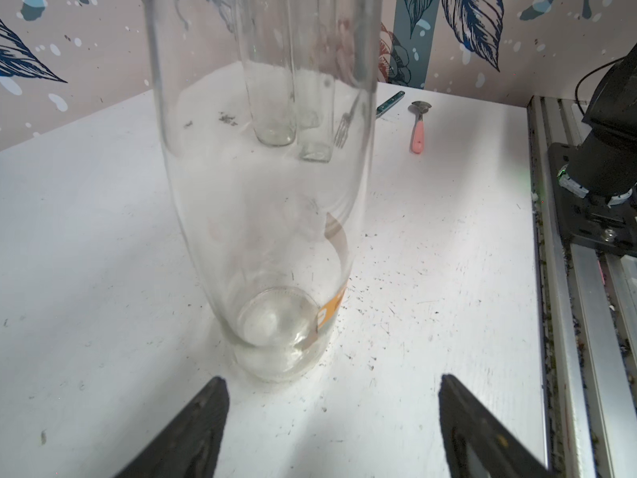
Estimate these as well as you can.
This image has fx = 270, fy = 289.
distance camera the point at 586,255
259 mm

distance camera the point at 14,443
179 mm

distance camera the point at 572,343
206 mm

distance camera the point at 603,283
238 mm

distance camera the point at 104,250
284 mm

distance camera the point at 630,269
242 mm

